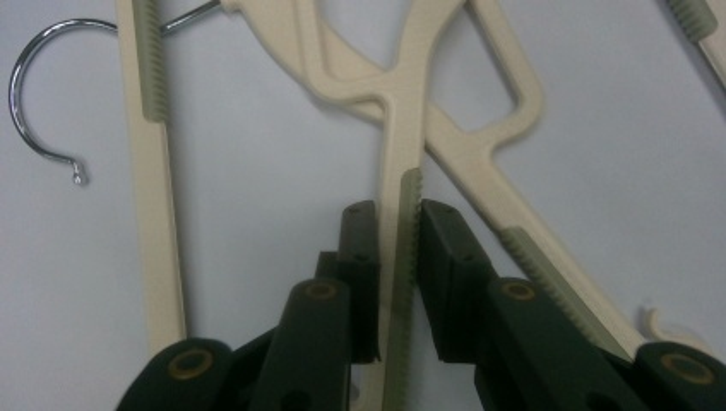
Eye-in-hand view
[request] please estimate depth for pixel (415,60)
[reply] 4.3 inches from the camera.
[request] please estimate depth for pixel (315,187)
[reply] 4.5 inches from the camera.
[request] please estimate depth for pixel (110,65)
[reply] 4.8 inches from the camera.
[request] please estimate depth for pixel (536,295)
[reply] 2.6 inches from the camera.
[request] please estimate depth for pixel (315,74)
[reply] 4.5 inches from the camera.
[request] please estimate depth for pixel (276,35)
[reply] 4.6 inches from the camera.
